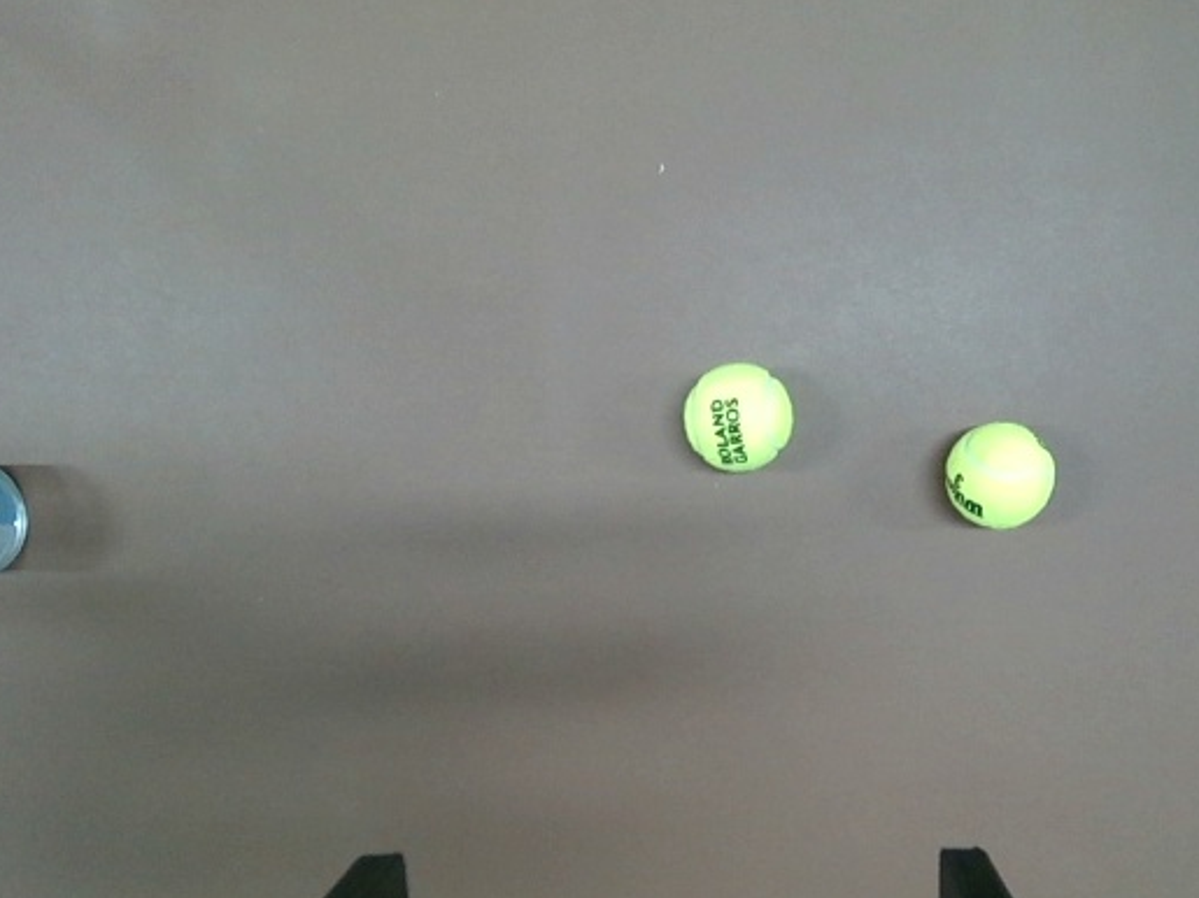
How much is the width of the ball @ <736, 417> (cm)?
Around 6.7 cm, I'd say.
